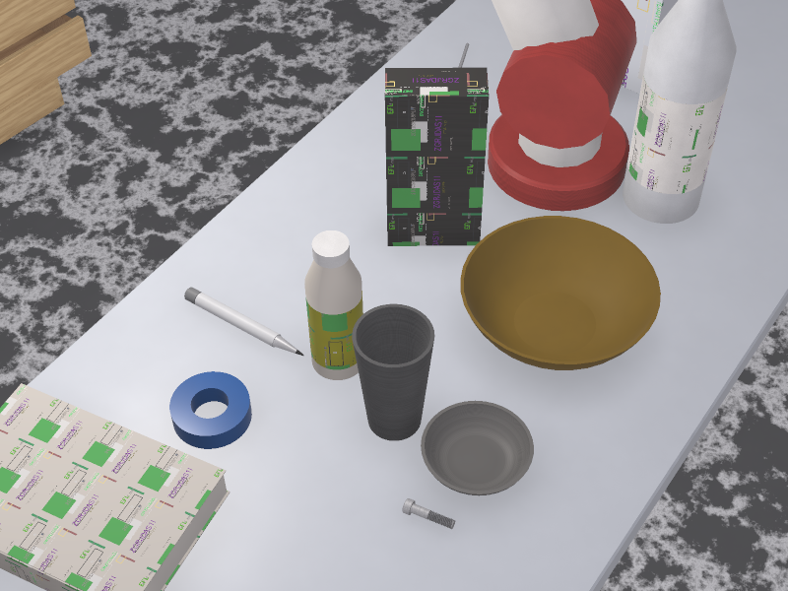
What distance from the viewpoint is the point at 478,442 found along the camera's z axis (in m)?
1.047

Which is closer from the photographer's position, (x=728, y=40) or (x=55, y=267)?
(x=728, y=40)

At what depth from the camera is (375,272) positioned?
1182 millimetres

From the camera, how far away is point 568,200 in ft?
3.995

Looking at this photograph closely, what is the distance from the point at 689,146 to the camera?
1.146 meters

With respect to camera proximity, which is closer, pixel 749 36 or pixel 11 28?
pixel 749 36

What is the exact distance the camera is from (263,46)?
2.400 m

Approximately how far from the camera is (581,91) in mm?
1125

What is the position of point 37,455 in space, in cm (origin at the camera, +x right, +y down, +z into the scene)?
(-28.7, 12.9, 100.9)

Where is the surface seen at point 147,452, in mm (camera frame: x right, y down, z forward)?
(-199, 127, 1010)

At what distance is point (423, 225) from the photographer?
3.876 ft

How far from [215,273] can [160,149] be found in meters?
1.080

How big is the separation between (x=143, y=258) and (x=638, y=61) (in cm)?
99.2

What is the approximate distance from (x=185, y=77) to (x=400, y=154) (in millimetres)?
1319

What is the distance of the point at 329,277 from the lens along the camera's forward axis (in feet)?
3.308

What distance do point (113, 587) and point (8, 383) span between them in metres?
1.008
